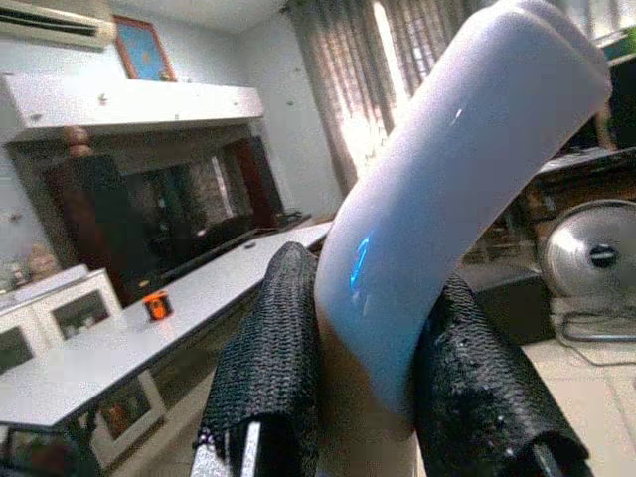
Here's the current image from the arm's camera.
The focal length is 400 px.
Ranking point (105, 385) and the broom handle @ (436, 189) by depth, the farther comes out as point (105, 385).
The range from the camera to point (476, 17) is 73 mm.
The broom handle @ (436, 189) and point (476, 17) sit about 35 mm from each other.
The camera sees point (526, 159) at a depth of 66 mm.
The distance from the camera to point (384, 377) comes out to 68 mm.
